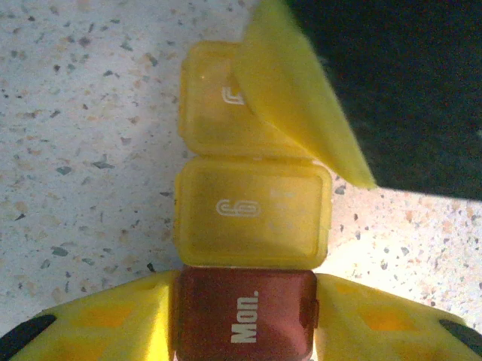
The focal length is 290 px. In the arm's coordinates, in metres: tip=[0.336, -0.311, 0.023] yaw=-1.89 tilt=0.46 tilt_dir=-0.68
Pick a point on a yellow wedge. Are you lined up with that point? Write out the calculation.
Yellow wedge: pixel (297, 97)
Where the gripper would land: (244, 287)
Offset right in the picture ≈ 0.001 m
Offset up in the picture ≈ 0.050 m
Picture right, in the arm's axes = (cos(yaw), sin(yaw)) = (cos(-1.89), sin(-1.89)) = (-0.314, -0.949)
Picture up, in the arm's axes = (-sin(yaw), cos(yaw)) = (0.949, -0.314)
Move = offset right * picture right + offset up * picture up = 0.001 * (-0.314, -0.949) + 0.050 * (0.949, -0.314) = (0.047, -0.017) m
New position = tip + move = (0.336, -0.311) + (0.047, -0.017) = (0.383, -0.328) m
Length of the move = sqrt(0.047^2 + (-0.017)^2) = 0.050 m
Lined up (within 0.02 m)? 0.050 >= 0.02, so no
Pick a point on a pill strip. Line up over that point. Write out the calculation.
Pill strip: pixel (252, 214)
Where the gripper would land: (244, 287)
Offset right in the picture ≈ 0.000 m
Offset up in the picture ≈ 0.026 m
Picture right, in the arm's axes = (cos(yaw), sin(yaw)) = (cos(-1.89), sin(-1.89)) = (-0.314, -0.949)
Picture up, in the arm's axes = (-sin(yaw), cos(yaw)) = (0.949, -0.314)
Move = offset right * picture right + offset up * picture up = 0.000 * (-0.314, -0.949) + 0.026 * (0.949, -0.314) = (0.025, -0.008) m
New position = tip + move = (0.336, -0.311) + (0.025, -0.008) = (0.361, -0.319) m
Length of the move = sqrt(0.025^2 + (-0.008)^2) = 0.026 m
Lined up before moving (within 0.02 m)? 0.026 >= 0.02, so no
